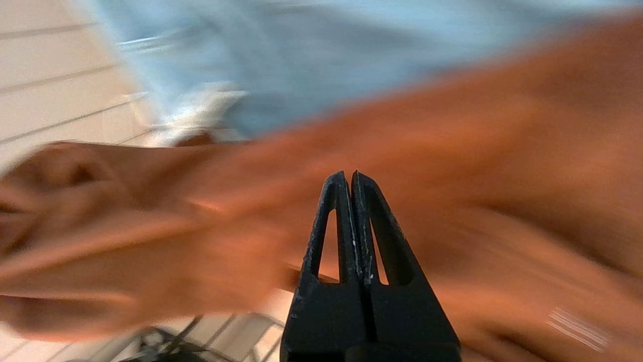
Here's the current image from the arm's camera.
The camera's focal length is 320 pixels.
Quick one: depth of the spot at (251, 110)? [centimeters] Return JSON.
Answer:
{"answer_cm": 29.6}
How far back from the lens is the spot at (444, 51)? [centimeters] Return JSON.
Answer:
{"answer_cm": 18.9}
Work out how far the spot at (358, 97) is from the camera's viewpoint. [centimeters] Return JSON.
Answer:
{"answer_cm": 23.9}
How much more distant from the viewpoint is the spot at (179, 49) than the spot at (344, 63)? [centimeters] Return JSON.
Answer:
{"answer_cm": 5.7}
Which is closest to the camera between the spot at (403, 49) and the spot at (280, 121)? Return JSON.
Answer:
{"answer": "spot at (403, 49)"}
